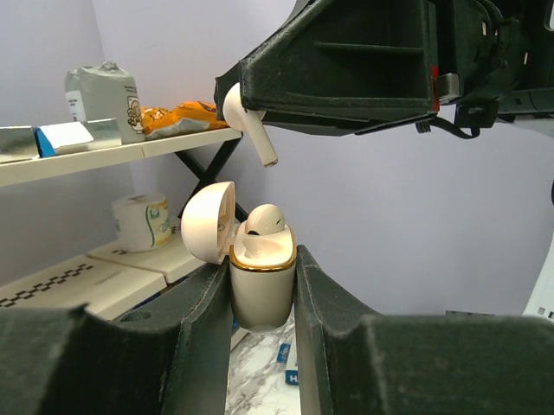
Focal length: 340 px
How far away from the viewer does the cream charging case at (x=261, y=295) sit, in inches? 3.6 inches
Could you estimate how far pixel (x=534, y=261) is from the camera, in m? 0.645 meters
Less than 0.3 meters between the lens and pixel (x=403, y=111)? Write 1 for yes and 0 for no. 1
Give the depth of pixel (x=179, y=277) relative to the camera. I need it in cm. 55.6 centimeters
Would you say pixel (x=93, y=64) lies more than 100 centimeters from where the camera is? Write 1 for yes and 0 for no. 0
